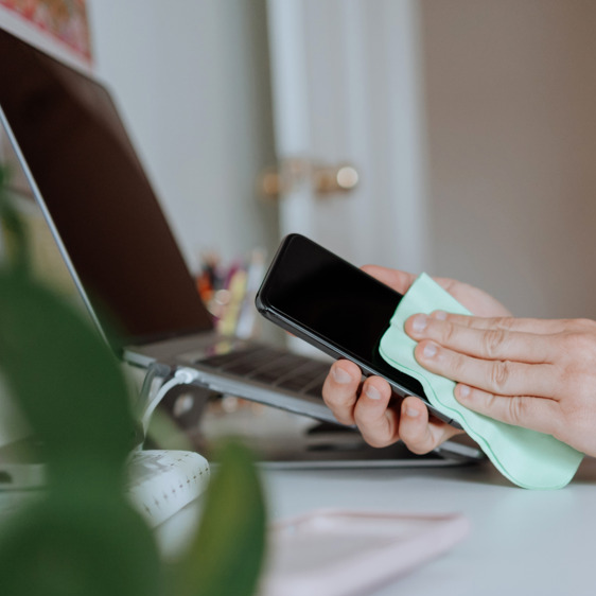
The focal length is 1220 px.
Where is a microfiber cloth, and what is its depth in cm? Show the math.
Location: (489, 434)
Endpoints: (396, 311), (553, 487)
Apparent size = √((553 - 396)² + (487 - 311)²) = 236 px
Real size ≈ 15.3 cm
Distance = focal length · real size / apparent size = 1220 · 15.3 / 236 = 79.1 cm
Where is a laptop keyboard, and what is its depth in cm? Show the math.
Location: (273, 368)
Endpoints: (198, 360), (325, 378)
Apparent size = √((325 - 198)² + (378 - 360)²) = 128 px
Real size ≈ 9.5 cm
Distance = focal length · real size / apparent size = 1220 · 9.5 / 128 = 90.5 cm
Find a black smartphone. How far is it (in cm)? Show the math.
Location: (333, 309)
Endpoints: (276, 256), (450, 421)
Apparent size = √((450 - 276)² + (421 - 256)²) = 240 px
Real size ≈ 15.4 cm
Distance = focal length · real size / apparent size = 1220 · 15.4 / 240 = 78.3 cm
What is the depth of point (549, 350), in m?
0.79
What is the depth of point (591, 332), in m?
0.80
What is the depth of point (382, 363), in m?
0.79
